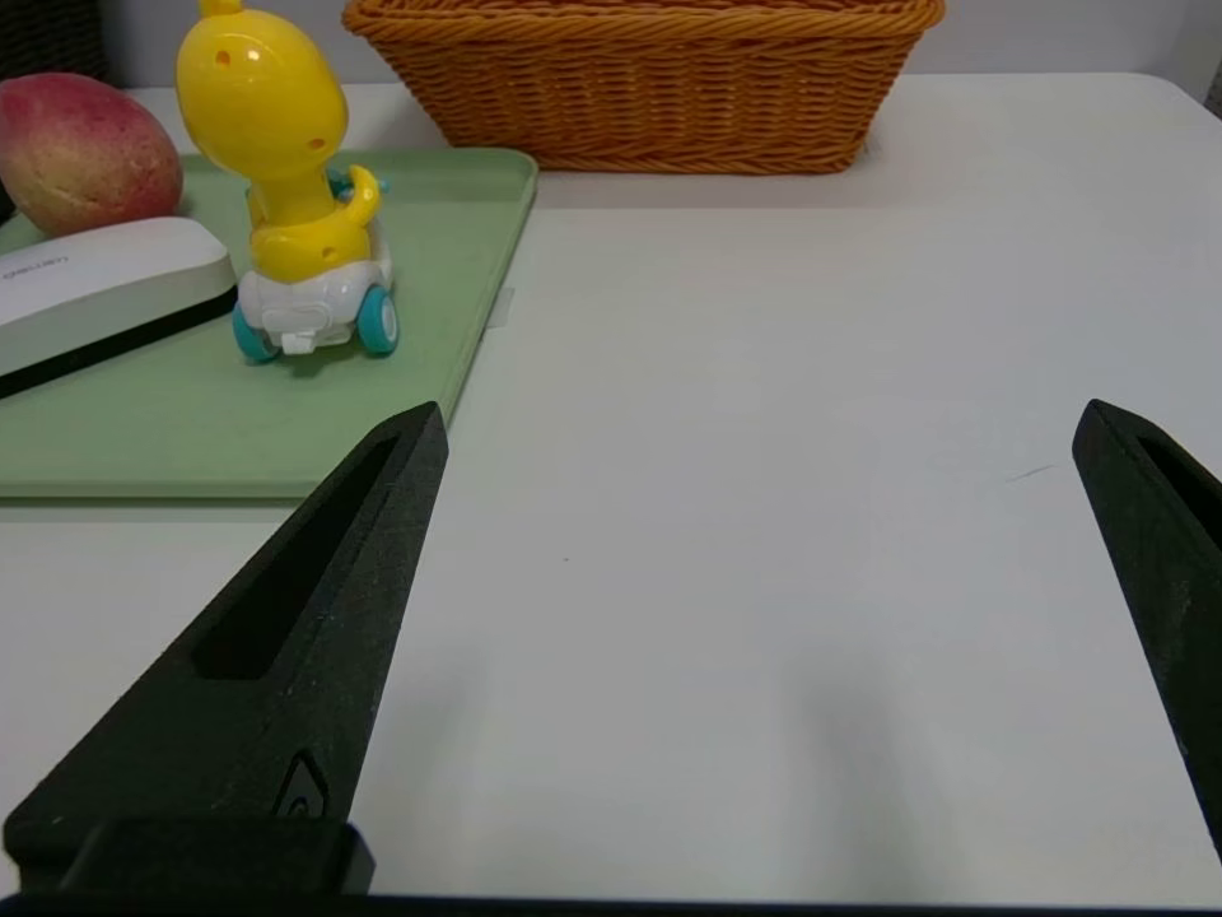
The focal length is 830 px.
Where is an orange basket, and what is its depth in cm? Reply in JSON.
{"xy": [603, 84], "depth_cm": 40.7}
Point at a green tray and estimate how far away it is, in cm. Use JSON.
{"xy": [173, 424], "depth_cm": 29.4}
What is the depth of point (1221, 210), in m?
0.404
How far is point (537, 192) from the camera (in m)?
0.435
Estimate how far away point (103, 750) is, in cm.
6.5
